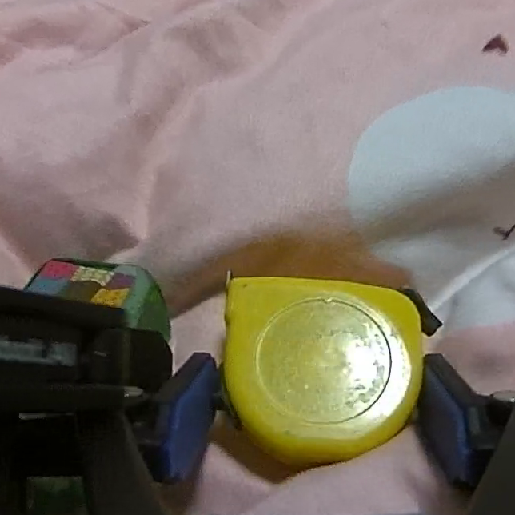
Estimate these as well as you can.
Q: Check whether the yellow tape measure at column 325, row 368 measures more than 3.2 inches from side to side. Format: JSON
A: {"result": false}
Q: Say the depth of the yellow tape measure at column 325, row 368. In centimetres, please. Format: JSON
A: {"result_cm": 12.6}
